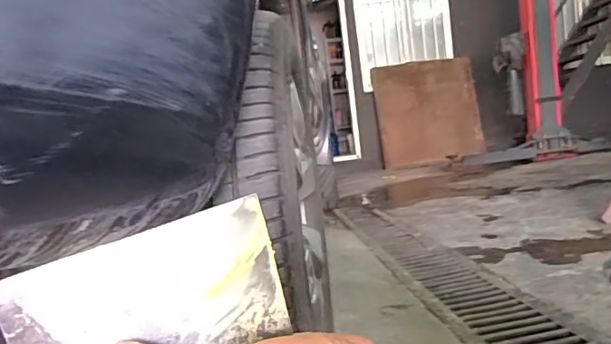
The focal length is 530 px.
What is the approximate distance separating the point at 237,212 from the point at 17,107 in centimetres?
14.8

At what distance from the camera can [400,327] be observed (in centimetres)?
135.0

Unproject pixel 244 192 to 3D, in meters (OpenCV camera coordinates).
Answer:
(-0.077, 0.027, 0.684)

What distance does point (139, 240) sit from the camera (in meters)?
0.252

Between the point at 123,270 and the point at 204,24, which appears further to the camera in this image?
the point at 204,24

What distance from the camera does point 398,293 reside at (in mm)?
1643

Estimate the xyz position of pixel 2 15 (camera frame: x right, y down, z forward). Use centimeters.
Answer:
(-15.7, -8.1, 29.3)

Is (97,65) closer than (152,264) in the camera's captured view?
No

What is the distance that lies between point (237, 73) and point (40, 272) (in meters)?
0.372

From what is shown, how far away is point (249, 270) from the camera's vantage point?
0.826 feet

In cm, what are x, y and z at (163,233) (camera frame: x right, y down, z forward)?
(-6.6, 2.9, 25.5)

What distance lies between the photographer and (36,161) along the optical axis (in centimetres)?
33.6

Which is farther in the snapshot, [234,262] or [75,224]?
[75,224]

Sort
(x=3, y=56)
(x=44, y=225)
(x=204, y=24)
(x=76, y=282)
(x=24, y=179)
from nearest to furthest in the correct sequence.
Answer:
(x=76, y=282), (x=3, y=56), (x=24, y=179), (x=44, y=225), (x=204, y=24)

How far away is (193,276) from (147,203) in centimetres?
24.7

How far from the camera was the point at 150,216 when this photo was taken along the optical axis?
50.2 cm

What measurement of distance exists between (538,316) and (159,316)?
52.82 inches

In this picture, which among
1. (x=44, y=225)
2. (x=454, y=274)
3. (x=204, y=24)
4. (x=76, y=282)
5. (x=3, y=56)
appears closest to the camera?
(x=76, y=282)

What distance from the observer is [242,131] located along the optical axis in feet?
2.313

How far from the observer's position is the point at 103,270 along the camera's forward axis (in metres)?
0.245

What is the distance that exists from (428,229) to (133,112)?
7.679ft

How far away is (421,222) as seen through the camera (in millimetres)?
2798

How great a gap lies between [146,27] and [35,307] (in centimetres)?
23.9
